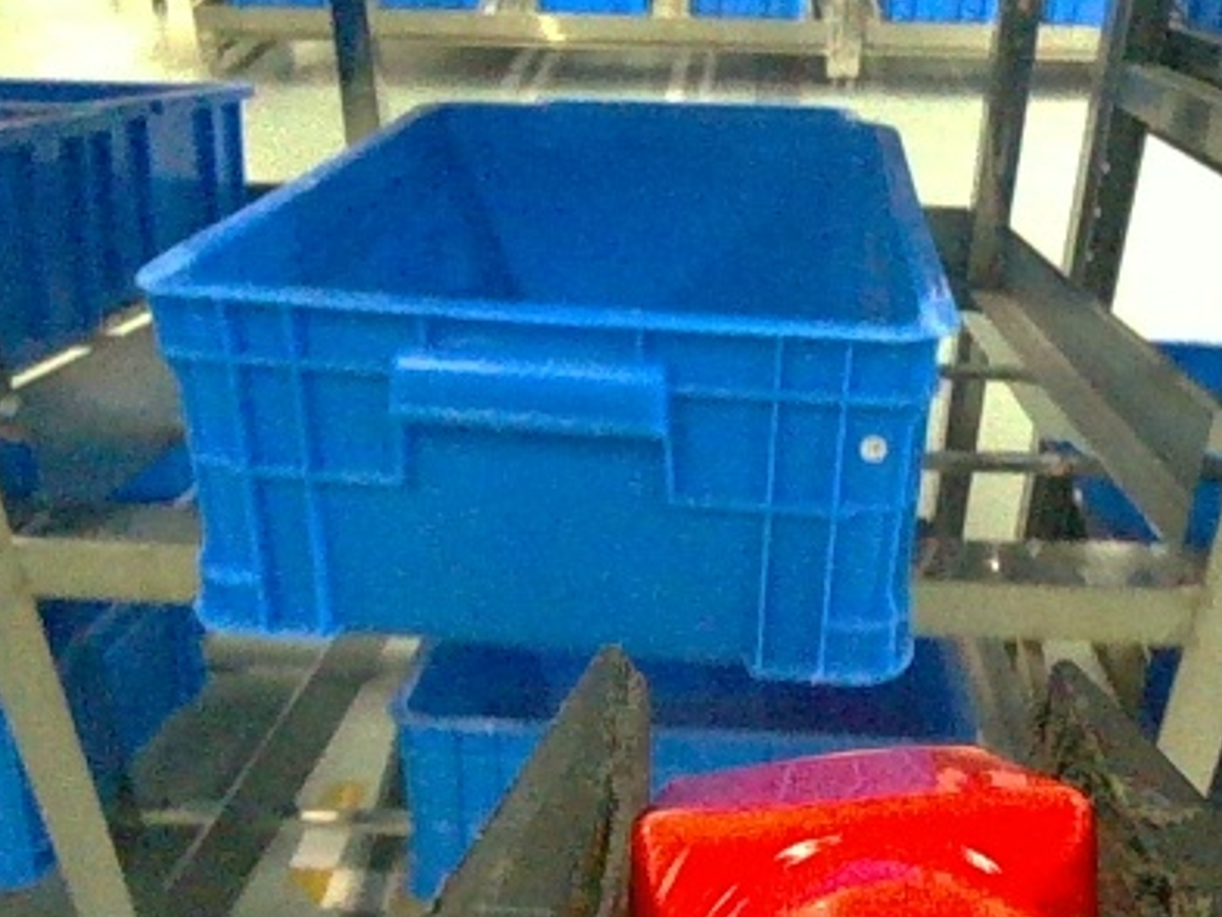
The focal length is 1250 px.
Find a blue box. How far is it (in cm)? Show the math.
Pixel: (545, 374)
Endpoints: (160, 338), (928, 404)
Span in pixels = sqrt((928 - 160)^2 + (404 - 338)^2) = 771 px
Real span ≈ 30.6 cm
Depth = focal length * real span / span in pixels = 1250 * 30.6 / 771 = 49.6 cm
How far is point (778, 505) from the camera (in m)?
0.501
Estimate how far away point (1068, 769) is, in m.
0.090
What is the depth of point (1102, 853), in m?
0.080
